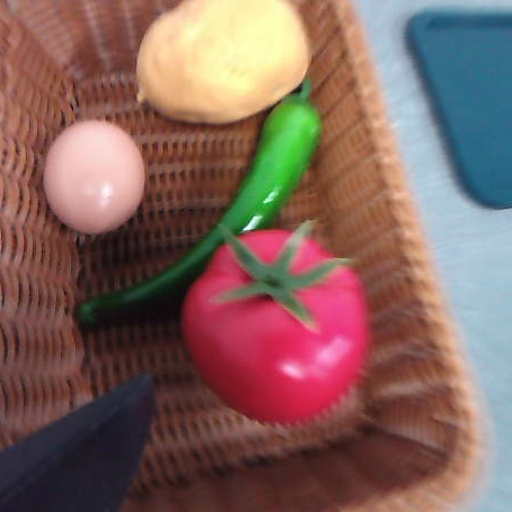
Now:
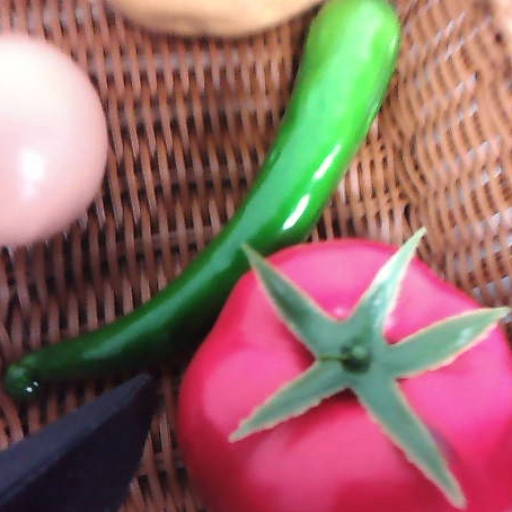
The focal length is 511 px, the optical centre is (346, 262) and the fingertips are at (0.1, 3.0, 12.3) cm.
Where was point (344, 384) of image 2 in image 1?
[266, 291]
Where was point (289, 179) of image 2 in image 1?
[248, 203]
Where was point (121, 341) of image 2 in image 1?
[148, 289]
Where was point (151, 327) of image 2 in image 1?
[166, 282]
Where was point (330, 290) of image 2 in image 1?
[264, 250]
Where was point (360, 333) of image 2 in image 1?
[276, 269]
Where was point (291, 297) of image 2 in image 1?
[243, 251]
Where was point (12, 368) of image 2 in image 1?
[83, 305]
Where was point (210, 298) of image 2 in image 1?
[200, 265]
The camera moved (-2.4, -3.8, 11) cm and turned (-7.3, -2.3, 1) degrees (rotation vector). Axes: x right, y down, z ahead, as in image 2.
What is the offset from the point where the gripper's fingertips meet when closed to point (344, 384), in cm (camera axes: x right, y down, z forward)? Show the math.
Match in image 1: (266, 291)
Lens distortion: small
Corrected for the turn = (266, 291) rotated by (7.3, 2.3, -1) degrees = (287, 227)
Parallax in y = 227 - 384 = -157 px
Pixels from centre = 227 - 262 = -35 px
Depth = (focal length * move down - pixels from centre * move ahead) / parallax = (511 * (-3.8) - (-35) * 11) / (-157) = (-1941.8 - (-385)) / (-157) = -1556.8 / (-157) = 9.9 cm
Right of the camera = (x - centre x) * depth / focal length = (344 - 346) * 9.9 / 511 = 0.0 cm
Down from the camera = (y - centre y) * depth / focal length = (384 - 262) * 9.9 / 511 = 2.4 cm
From the fingertips = (right, down, depth) - fingertips = (0.0, 2.4, 9.9) - (0.1, 3.0, 12.3) = (-0.1, -0.6, -2.4) cm
Is that point where the fingertips would close? maybe
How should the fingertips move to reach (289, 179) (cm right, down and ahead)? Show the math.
Match in image 1: (248, 203)
Lens distortion: small
Corrected for the turn = (248, 203) rotated by (7.3, 2.3, -1) degrees = (266, 138)
Parallax in y = 138 - 179 = -41 px
Pixels from centre = 138 - 262 = -124 px
Depth = (focal length * move down - pixels from centre * move ahead) / parallax = (511 * (-3.8) - (-124) * 11) / (-41) = (-1941.8 - (-1364)) / (-41) = -577.8 / (-41) = 14.1 cm
Right of the camera = (x - centre x) * depth / focal length = (289 - 346) * 14.1 / 511 = -1.6 cm
Down from the camera = (y - centre y) * depth / focal length = (179 - 262) * 14.1 / 511 = -2.3 cm
From the fingertips = (right, down, depth) - fingertips = (-1.6, -2.3, 14.1) - (0.1, 3.0, 12.3) = (-1.7, -5.3, 1.8) cm
Is that point where the fingertips would close? no
